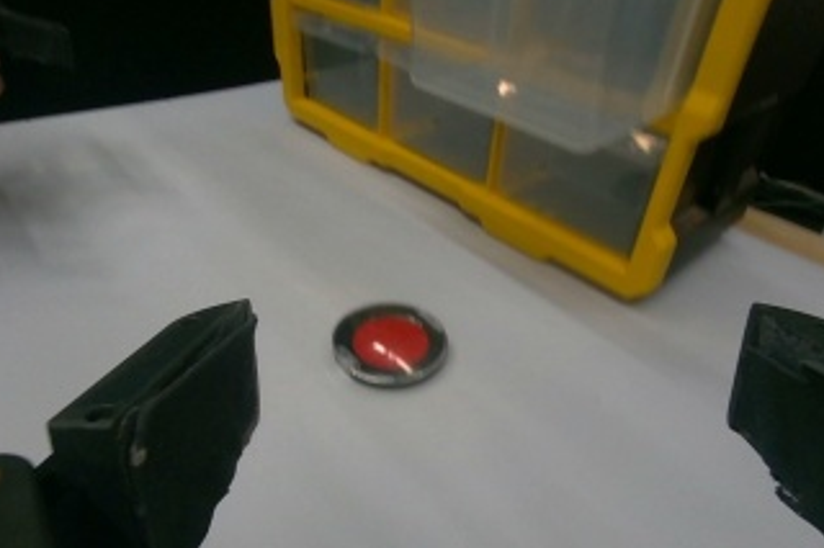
the red disc at (390, 343) breadth = 0.04 meters
depth reading for the red disc at (390, 343) = 0.30 meters
